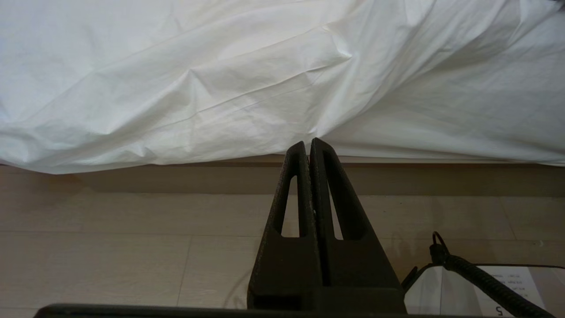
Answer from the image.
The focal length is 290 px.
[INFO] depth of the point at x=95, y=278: 30.5 in
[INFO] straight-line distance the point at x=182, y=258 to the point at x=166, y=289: 3.3 in
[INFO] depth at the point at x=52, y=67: 14.4 in
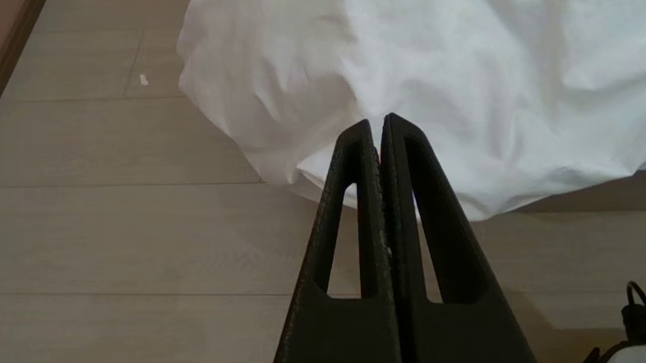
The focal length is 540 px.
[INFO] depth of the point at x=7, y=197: 38.7 in
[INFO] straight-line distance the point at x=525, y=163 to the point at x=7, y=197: 37.2 in
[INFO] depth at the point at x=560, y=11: 14.0 in
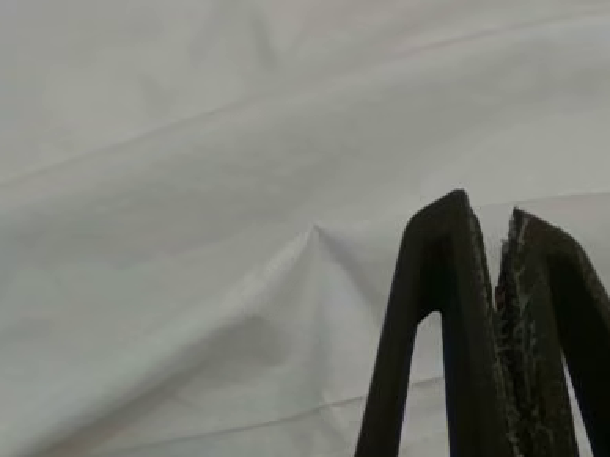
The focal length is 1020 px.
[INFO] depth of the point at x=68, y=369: 11.6 in
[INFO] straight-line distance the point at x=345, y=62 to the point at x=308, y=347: 3.4 in
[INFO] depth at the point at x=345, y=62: 12.3 in
